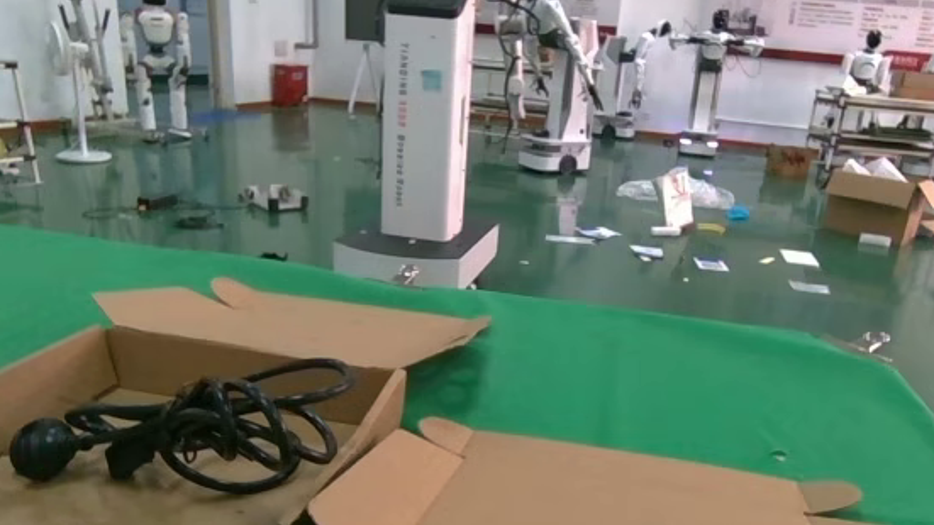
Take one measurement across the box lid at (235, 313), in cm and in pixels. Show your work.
Actual span ≈ 31.0 cm
Opposite edges: (99, 293), (454, 346)
Apparent span = √((454 - 99)² + (346 - 293)²) = 359 px
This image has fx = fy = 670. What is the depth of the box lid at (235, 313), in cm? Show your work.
Distance from the camera = focal length × actual span / apparent span = 670 × 31.0 / 359 = 57.9 cm
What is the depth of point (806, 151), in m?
6.067
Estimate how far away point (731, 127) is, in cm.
656.3
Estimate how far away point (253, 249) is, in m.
3.263
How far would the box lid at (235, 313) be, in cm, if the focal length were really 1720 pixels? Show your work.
Distance from the camera = focal length × actual span / apparent span = 1720 × 31.0 / 359 = 148.5 cm
